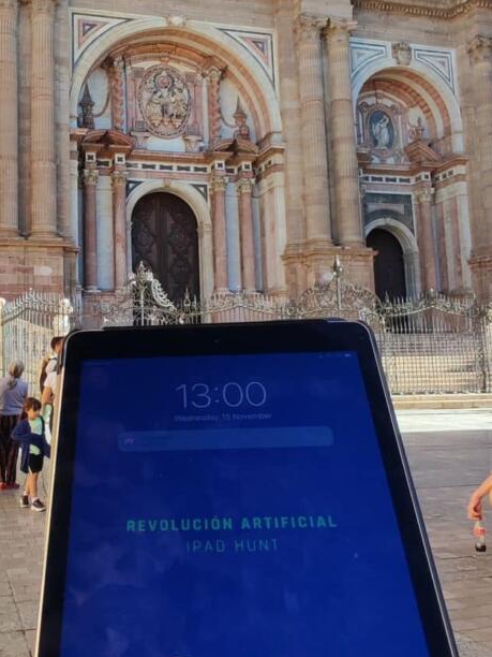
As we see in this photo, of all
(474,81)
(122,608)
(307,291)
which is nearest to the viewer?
(122,608)

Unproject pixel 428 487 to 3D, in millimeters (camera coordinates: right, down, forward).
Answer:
(1622, 1428, 7496)

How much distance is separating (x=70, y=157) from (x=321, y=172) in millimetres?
7400

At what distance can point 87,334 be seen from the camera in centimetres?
142

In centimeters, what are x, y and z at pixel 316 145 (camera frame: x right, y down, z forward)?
(203, -551, 2353)

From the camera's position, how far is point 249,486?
52.9 inches

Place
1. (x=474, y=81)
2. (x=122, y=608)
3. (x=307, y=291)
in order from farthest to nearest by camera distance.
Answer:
(x=474, y=81)
(x=307, y=291)
(x=122, y=608)

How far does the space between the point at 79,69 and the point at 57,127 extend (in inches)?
92.2

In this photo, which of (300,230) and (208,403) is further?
(300,230)

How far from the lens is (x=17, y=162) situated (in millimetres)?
20131

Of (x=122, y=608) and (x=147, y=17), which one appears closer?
(x=122, y=608)

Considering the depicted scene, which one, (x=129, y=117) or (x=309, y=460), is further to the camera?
(x=129, y=117)

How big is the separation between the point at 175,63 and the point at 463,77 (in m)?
9.96

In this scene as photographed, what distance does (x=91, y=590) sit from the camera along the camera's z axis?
4.07 ft

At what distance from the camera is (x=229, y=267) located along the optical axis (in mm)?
24659

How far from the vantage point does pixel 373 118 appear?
27249 mm

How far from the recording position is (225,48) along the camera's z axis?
24149 mm

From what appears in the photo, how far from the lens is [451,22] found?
90.0ft

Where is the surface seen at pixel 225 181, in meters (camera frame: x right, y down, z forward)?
(-0.72, -4.70, 24.76)

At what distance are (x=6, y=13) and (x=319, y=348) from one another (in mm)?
21768

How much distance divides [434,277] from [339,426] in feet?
87.0

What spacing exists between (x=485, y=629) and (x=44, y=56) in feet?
65.1

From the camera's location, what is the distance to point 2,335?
15899 mm
